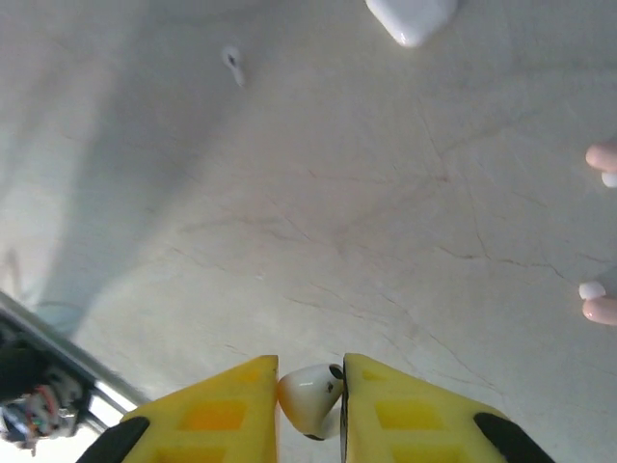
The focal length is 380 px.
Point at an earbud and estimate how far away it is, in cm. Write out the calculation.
Position in the image: (310, 393)
Opposite edges: (310, 367), (310, 437)
Size in pixels = 437 - 367 = 70 px
Physical size ~ 1.7 cm
Depth = focal length * physical size / size in pixels = 380 * 1.7 / 70 = 9.2 cm
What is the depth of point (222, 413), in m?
0.071
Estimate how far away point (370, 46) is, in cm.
27.4
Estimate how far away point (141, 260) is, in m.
0.370
